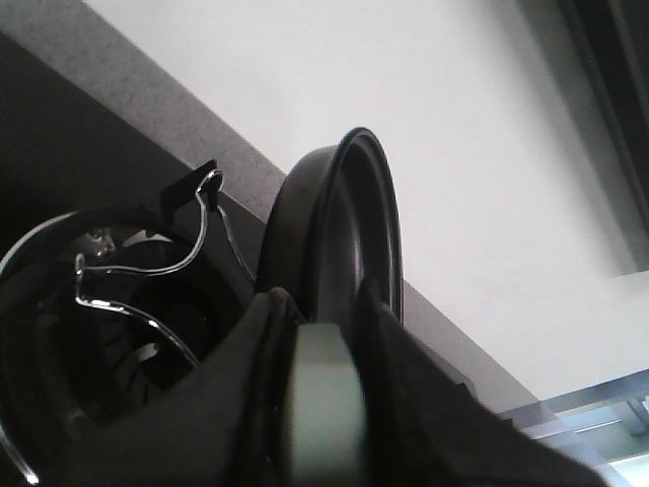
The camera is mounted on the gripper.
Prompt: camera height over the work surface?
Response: About 24.9 centimeters.

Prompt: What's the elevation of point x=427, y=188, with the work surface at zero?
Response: About 11.3 centimeters.

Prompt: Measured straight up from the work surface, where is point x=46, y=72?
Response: About 0.0 centimeters.

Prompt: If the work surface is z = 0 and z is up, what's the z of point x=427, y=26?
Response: About 20.6 centimeters.

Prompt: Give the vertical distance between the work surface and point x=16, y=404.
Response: About 2.7 centimeters.

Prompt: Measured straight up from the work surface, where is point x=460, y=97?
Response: About 19.8 centimeters.

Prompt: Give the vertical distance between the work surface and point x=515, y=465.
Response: About 23.0 centimeters.

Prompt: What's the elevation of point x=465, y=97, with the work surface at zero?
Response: About 20.2 centimeters.

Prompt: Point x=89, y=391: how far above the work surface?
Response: About 3.3 centimeters.

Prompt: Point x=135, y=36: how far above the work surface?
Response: About 0.0 centimeters.

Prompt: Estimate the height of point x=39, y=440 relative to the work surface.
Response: About 2.8 centimeters.

